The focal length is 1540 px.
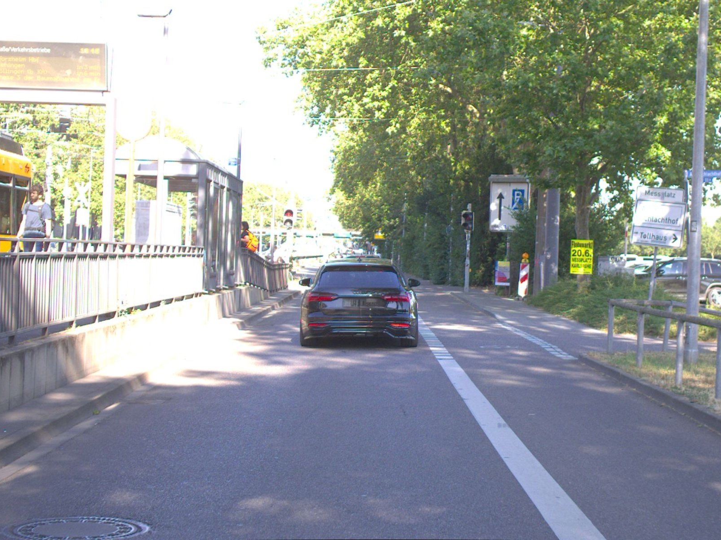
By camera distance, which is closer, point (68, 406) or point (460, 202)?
point (68, 406)

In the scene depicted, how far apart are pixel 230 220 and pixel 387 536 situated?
24.0 metres

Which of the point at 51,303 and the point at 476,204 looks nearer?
the point at 51,303

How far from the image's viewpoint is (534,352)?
23296mm

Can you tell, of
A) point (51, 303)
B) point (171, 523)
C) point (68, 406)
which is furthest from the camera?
point (51, 303)

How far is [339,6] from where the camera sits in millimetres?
55704

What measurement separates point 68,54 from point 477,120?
4297 centimetres

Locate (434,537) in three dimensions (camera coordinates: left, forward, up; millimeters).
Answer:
(-390, 8195, -1413)

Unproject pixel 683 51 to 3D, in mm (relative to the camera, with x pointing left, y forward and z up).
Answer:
(-7514, 35794, 5032)

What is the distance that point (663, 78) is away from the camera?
123 feet

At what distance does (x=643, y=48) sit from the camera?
3833 cm

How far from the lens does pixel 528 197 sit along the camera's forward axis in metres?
54.6

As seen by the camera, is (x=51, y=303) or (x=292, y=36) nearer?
(x=51, y=303)

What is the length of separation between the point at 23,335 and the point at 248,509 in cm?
544

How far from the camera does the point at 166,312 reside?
21.8 metres

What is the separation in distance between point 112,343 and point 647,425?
6.57 meters

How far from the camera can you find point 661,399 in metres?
16.0

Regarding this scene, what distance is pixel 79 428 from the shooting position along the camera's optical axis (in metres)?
13.0

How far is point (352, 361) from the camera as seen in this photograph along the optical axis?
20645 millimetres

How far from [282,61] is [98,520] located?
49.9m

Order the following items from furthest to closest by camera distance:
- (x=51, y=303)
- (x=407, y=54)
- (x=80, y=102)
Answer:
(x=407, y=54)
(x=80, y=102)
(x=51, y=303)

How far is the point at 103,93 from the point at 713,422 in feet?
30.5

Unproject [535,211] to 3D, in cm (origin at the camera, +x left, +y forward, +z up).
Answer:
(-615, 5430, 204)
